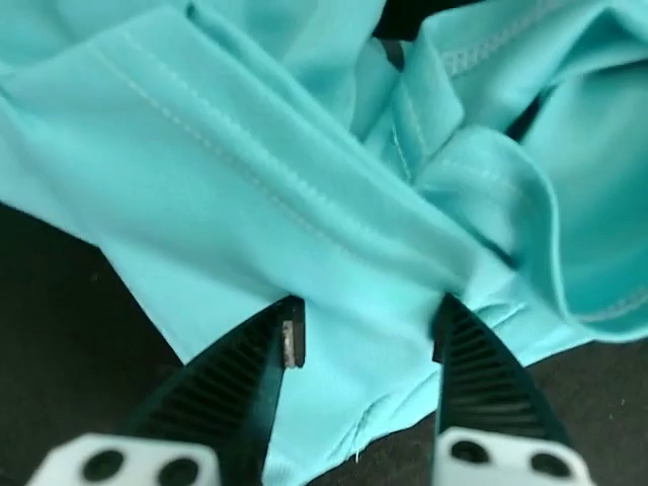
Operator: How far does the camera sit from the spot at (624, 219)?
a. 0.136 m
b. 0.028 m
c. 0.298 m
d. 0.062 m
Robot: a. 0.136 m
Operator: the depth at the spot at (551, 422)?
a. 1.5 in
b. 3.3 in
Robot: b. 3.3 in
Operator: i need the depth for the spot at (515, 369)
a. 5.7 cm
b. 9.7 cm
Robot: b. 9.7 cm
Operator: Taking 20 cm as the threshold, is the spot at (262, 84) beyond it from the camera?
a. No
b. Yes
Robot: a. No
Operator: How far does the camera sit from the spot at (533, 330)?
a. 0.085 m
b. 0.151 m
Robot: b. 0.151 m
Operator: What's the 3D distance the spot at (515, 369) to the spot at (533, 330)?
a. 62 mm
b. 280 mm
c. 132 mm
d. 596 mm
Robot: a. 62 mm
